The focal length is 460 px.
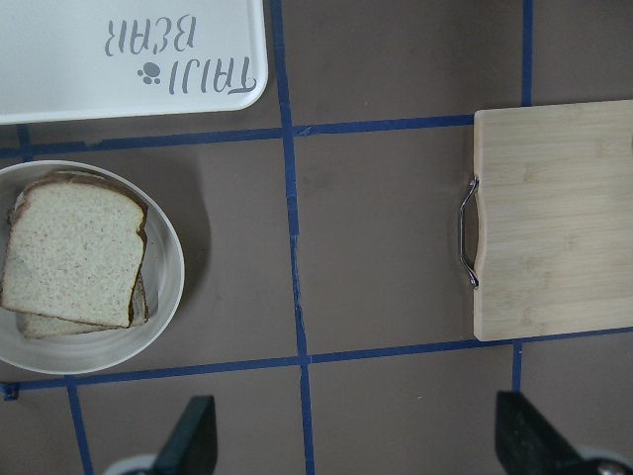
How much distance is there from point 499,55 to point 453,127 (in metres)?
0.078

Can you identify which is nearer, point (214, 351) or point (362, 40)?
point (362, 40)

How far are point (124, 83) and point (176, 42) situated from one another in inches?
2.41

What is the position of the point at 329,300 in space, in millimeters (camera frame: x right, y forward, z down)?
(12, 480, 65)

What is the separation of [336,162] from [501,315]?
234mm

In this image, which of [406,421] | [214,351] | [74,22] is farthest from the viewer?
[406,421]

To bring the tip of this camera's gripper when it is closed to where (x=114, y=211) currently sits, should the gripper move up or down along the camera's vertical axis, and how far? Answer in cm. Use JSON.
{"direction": "up", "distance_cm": 8.1}

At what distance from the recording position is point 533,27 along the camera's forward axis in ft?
1.431

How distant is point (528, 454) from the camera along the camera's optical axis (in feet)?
0.403

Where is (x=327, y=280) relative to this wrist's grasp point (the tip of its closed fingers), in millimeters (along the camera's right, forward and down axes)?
(-2, 315, -13)

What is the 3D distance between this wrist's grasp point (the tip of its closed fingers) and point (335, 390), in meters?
0.359

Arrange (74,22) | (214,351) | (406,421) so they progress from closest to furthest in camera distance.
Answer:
(74,22), (214,351), (406,421)

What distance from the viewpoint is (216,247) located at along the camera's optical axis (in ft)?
1.512

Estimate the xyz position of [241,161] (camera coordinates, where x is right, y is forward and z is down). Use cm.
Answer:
(-7.4, 44.4, -7.3)

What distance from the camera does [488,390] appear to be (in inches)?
20.27

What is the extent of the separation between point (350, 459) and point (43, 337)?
1.152 feet

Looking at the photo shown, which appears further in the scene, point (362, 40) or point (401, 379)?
point (401, 379)

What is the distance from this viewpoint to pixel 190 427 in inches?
4.89

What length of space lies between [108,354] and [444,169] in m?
0.384

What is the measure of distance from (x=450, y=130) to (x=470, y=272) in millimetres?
146

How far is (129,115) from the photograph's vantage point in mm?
421

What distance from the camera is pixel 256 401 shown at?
0.499 meters

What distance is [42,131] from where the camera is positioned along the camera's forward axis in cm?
42.7

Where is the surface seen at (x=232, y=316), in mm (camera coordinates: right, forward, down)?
(-89, 477, 81)

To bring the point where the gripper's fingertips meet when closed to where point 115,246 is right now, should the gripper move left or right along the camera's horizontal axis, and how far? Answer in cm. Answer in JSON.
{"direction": "left", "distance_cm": 19.2}

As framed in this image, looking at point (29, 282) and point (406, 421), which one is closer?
point (29, 282)

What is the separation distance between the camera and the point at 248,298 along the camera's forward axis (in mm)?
474
